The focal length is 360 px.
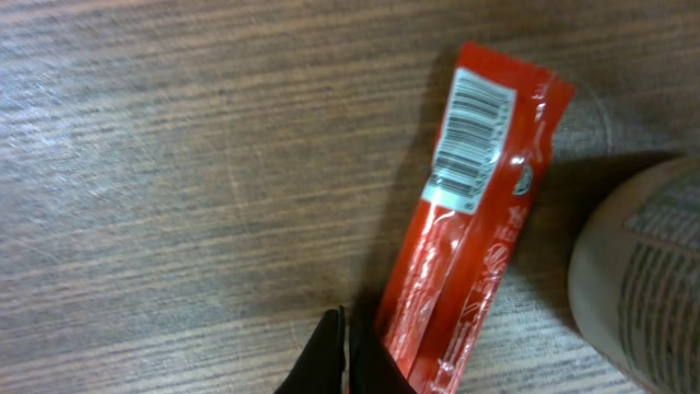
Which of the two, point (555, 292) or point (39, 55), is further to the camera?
point (555, 292)

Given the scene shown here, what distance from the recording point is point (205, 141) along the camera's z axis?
8.9 cm

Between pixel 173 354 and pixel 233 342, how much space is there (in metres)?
0.017

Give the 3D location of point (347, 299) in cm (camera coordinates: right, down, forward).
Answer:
(0.0, 3.0, 10.2)

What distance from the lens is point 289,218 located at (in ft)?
0.313

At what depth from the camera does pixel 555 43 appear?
3.63 inches

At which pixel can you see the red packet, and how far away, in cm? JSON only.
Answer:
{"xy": [470, 219], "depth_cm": 9.3}

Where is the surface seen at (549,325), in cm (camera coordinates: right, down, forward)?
(6.3, 4.0, 11.0)

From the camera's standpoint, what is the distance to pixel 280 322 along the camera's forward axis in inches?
3.99

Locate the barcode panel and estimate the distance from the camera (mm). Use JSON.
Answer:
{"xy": [471, 138], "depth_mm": 90}

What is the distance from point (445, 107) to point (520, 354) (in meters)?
0.081

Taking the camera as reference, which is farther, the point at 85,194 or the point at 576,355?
the point at 576,355

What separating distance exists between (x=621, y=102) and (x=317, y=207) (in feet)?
0.292

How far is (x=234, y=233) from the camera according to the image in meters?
0.095

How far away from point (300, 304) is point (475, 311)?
1.92 inches

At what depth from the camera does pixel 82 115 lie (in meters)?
0.086

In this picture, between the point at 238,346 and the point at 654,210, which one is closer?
the point at 654,210

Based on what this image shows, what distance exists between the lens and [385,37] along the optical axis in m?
0.088

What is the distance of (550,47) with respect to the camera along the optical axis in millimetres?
92
